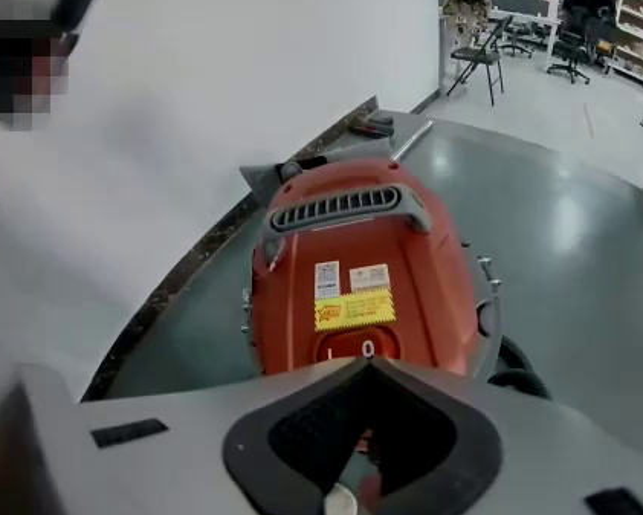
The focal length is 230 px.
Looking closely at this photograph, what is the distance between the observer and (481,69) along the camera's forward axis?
195.6 cm

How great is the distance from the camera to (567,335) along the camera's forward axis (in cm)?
35.3

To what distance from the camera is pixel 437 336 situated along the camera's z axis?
143 mm

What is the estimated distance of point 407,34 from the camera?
3.441ft

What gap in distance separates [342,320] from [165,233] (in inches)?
32.81

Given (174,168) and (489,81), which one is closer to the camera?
(174,168)

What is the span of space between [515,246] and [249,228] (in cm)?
95.3

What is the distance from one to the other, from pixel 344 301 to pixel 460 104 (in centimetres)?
228.4

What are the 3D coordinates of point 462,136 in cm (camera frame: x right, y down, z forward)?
(63.1, -56.9, 85.6)

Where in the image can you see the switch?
[367,352]

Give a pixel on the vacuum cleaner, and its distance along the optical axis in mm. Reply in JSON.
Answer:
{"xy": [362, 263], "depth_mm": 181}

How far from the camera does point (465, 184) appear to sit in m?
0.707

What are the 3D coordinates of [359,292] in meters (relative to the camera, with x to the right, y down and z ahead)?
(0.028, 0.027, 0.172)

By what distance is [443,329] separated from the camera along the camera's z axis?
0.472 feet

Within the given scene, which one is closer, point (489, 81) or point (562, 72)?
point (489, 81)

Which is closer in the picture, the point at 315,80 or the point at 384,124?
the point at 315,80

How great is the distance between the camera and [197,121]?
672 mm

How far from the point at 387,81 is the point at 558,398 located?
1.680m

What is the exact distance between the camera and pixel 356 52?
918 millimetres
